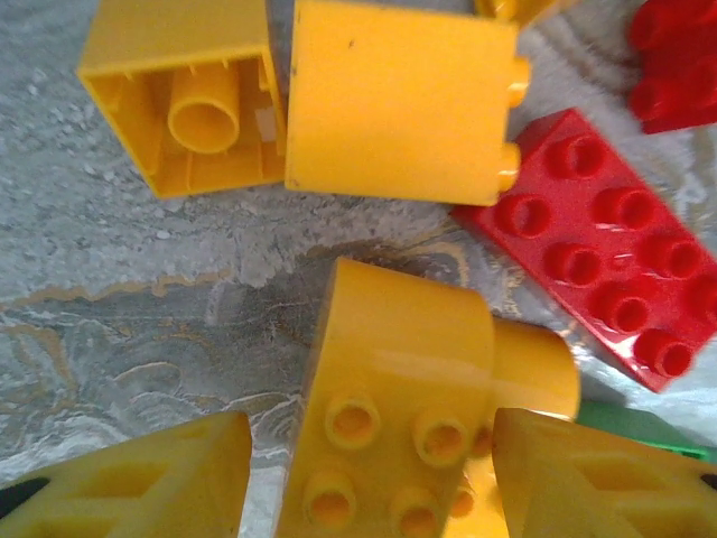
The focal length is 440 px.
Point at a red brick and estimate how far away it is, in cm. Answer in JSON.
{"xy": [599, 252], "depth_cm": 9.2}
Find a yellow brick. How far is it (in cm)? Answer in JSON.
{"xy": [392, 370], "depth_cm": 7.7}
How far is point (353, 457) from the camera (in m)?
0.079
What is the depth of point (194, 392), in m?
0.114
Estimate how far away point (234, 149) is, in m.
0.099
